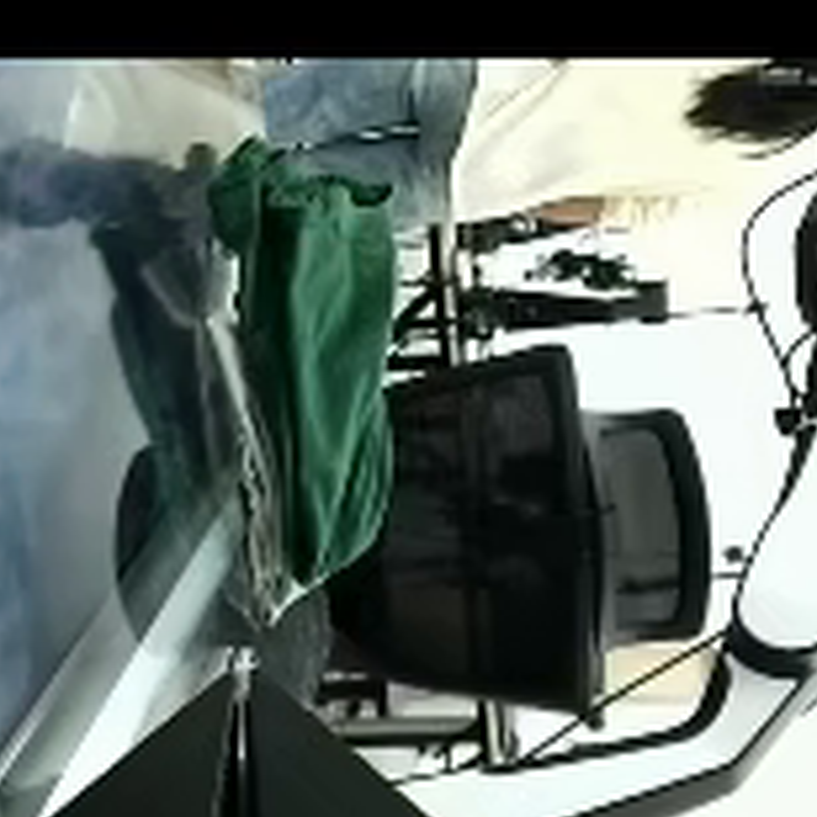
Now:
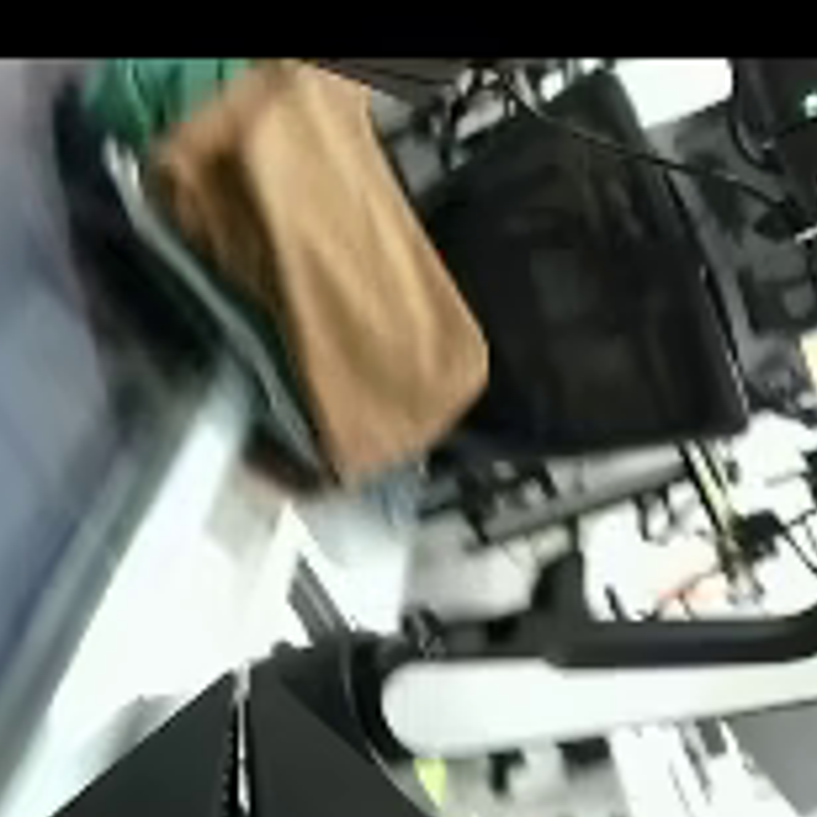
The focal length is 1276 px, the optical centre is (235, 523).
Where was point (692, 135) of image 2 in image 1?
[616, 432]
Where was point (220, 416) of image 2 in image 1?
[214, 538]
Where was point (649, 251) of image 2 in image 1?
[551, 521]
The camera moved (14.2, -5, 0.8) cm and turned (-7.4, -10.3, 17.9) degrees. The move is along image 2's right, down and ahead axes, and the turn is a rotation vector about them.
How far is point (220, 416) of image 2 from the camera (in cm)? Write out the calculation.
Same point in image 1: (214, 538)
Lens distortion: small
Without the rotation = (214, 538) rotated by (7.4, 10.3, -17.9) degrees = (422, 344)
Shift in x = 422 - 220 = 202 px
Pixels from centre = 422 - 235 = 187 px
Depth = (focal length * move right - pixels from centre * move ahead) / shift = (1276 * 14.2 - 187 * 0.8) / 202 = (18119.2 - 149.6) / 202 = 17969.6 / 202 = 89.0 cm
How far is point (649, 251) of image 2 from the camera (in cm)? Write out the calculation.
Same point in image 1: (551, 521)
Lens distortion: small
Without the rotation = (551, 521) rotated by (7.4, 10.3, -17.9) degrees = (767, 209)
Shift in x = 767 - 649 = 118 px
Pixels from centre = 767 - 235 = 532 px
Depth = (focal length * move right - pixels from centre * move ahead) / shift = (1276 * 14.2 - 532 * 0.8) / 118 = (18119.2 - 425.6) / 118 = 17693.6 / 118 = 149.9 cm
